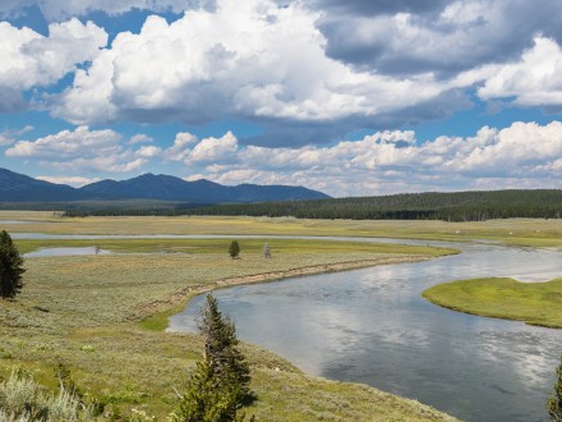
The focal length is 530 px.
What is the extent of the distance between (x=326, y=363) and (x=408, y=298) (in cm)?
3144

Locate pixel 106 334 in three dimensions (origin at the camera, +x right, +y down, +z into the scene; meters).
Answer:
(-16.33, 11.87, 51.76)

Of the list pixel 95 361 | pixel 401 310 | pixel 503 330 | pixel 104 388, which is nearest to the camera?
pixel 104 388

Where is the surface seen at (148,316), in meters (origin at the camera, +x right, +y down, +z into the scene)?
(-15.77, 12.98, 65.71)

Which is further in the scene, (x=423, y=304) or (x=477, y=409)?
(x=423, y=304)

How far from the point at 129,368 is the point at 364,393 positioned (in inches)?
601

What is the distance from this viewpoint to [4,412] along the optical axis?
10.1m

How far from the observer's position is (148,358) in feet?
126

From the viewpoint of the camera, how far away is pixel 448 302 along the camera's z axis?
68904 mm

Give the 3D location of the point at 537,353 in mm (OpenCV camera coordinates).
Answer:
(23553, 13136, 45782)

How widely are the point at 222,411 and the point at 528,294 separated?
70.5m

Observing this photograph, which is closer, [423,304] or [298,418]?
[298,418]

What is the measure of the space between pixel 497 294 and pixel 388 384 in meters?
39.7

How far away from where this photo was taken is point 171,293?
78669mm

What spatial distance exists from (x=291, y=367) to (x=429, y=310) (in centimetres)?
2890

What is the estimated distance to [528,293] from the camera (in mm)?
72299

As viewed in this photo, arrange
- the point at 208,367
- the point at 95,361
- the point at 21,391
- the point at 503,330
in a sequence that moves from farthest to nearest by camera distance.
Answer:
the point at 503,330
the point at 95,361
the point at 208,367
the point at 21,391

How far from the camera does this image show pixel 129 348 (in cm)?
4623

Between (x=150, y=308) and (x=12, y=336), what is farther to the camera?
(x=150, y=308)

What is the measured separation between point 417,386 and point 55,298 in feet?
174

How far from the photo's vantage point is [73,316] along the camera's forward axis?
2488 inches

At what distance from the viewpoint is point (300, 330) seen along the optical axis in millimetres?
56921

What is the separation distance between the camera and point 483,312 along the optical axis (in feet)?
208
